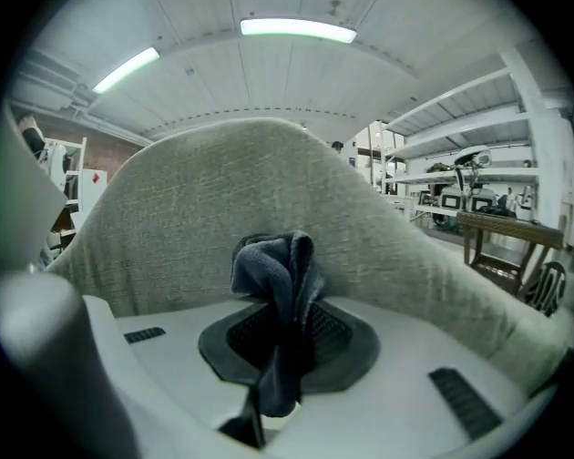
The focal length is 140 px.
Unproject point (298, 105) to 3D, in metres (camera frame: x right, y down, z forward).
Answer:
(0.236, -2.819, 2.447)

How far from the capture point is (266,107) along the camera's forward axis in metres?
2.49

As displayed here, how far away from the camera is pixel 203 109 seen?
224.0cm

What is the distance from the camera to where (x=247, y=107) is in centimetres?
246.0

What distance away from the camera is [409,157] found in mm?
1582

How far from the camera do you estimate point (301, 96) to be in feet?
7.08

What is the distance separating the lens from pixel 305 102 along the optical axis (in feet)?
7.68

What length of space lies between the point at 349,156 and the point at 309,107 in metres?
3.14

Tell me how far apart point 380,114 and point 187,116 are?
179.44 inches

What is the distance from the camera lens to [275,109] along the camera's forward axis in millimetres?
2621

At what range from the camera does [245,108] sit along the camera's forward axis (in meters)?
2.48

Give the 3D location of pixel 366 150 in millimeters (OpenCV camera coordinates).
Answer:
(3535, -3501, 5040)

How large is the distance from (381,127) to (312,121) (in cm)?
205.4

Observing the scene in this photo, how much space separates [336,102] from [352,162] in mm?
3197
